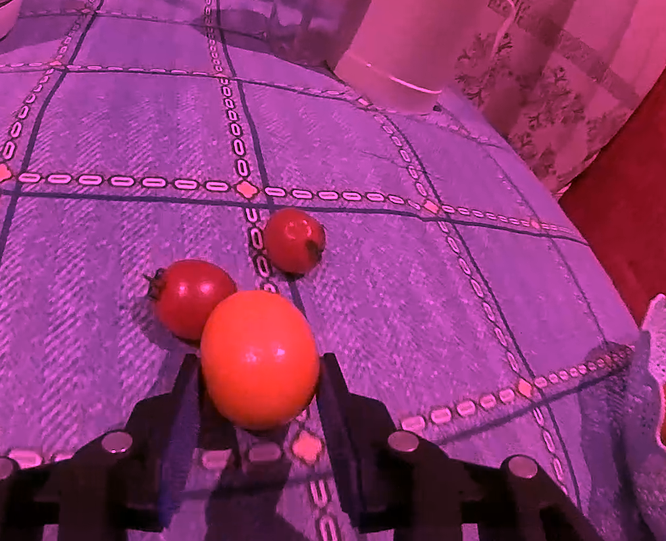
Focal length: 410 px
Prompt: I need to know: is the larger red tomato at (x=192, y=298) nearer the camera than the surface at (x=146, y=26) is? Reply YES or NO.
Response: YES.

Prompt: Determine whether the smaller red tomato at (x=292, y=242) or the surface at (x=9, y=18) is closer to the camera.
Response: smaller red tomato at (x=292, y=242)

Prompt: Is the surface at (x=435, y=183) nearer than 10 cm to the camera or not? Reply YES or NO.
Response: NO.

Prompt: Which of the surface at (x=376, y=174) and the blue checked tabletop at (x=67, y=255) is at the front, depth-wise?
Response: blue checked tabletop at (x=67, y=255)

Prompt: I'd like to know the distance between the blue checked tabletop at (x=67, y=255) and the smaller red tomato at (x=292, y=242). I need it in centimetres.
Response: 9.4

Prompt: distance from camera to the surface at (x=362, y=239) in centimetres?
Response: 21.4

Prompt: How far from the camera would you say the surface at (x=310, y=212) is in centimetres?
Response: 21.2

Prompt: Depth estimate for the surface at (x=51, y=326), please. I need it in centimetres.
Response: 11.8

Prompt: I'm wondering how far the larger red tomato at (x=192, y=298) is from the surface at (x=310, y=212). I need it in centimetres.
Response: 10.2

